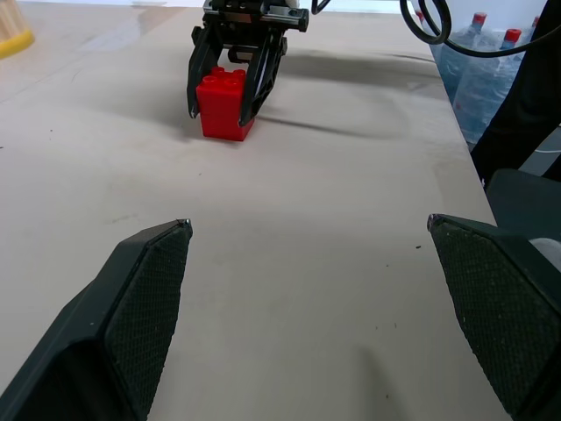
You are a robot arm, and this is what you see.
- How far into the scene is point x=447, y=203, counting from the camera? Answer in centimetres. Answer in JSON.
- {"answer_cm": 21.0}
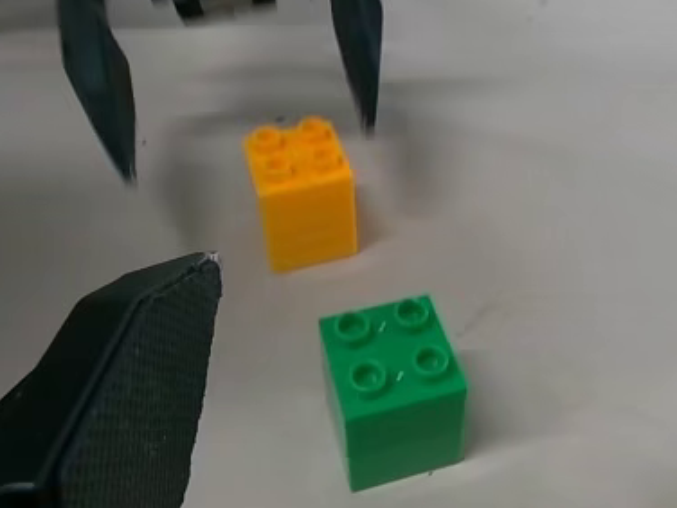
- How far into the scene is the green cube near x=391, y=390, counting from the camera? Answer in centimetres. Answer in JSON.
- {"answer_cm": 17.0}
